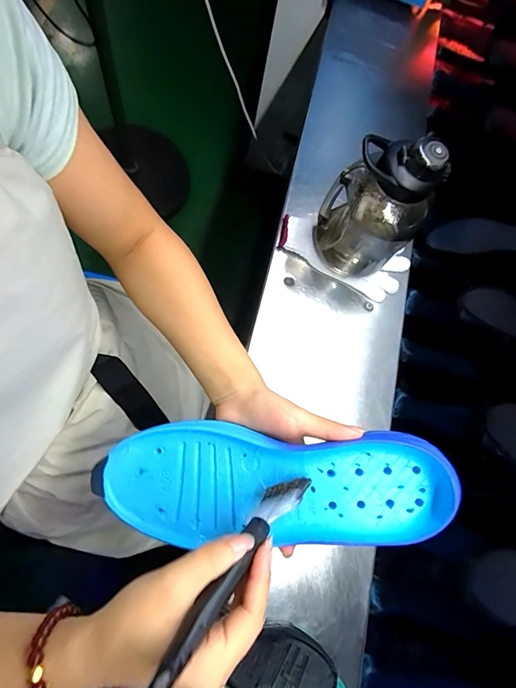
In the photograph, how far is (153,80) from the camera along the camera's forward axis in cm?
146.9

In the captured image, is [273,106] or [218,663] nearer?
[218,663]

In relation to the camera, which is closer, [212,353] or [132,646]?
[132,646]

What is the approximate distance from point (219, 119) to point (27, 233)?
1399 mm

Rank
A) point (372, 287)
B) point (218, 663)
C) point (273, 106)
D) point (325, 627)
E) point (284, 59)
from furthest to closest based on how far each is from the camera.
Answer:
point (273, 106) > point (284, 59) > point (372, 287) > point (325, 627) > point (218, 663)

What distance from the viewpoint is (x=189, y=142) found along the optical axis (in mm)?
1471

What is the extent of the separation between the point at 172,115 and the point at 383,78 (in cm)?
95.2

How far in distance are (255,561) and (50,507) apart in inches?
9.71

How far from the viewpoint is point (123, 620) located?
0.212 metres

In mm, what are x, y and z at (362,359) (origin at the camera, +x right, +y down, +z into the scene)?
(163, 25, 596)

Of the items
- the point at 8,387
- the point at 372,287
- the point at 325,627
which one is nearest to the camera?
the point at 8,387

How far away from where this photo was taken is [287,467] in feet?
1.029

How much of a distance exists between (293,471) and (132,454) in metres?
0.134

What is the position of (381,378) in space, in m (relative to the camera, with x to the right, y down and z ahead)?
(0.191, 0.054, 0.587)

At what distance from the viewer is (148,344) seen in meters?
0.493

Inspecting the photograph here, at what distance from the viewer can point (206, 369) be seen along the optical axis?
35.0cm

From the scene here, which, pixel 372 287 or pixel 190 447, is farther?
pixel 372 287

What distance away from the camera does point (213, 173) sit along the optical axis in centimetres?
147.8

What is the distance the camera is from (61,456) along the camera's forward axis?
1.196 ft

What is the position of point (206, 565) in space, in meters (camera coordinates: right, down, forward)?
(-0.030, 0.132, 0.226)

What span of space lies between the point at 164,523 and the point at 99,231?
253 millimetres

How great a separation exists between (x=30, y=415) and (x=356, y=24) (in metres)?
0.961

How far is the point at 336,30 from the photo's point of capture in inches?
30.52
